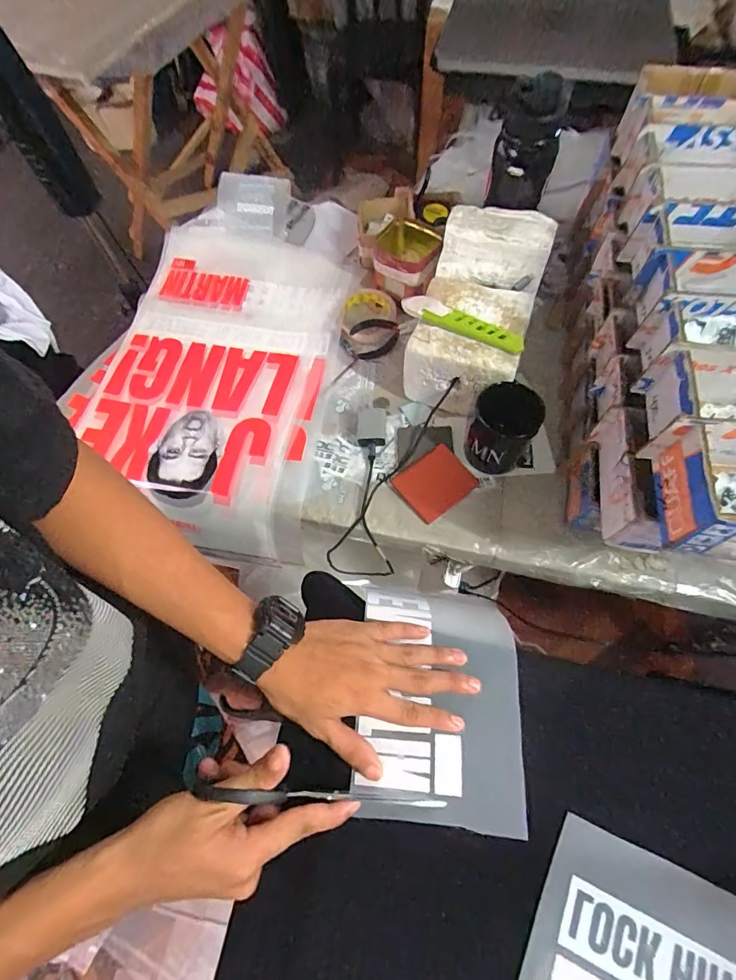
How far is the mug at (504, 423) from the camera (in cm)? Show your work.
Edges: (524, 385), (475, 469)
True size ≈ 12.7 cm
Size in pixels = √((524 - 475)² + (469 - 385)²) = 97 px
Focal length ≈ 450 px
Distance from the camera = focal length · true size / size in pixels = 450 · 12.7 / 97 = 58.9 cm
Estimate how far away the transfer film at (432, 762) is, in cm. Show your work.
Edges: (439, 593), (439, 826)
True size ≈ 20.7 cm
Size in pixels = 826 - 593 = 233 px
Distance from the camera = focal length · true size / size in pixels = 450 · 20.7 / 233 = 40.0 cm
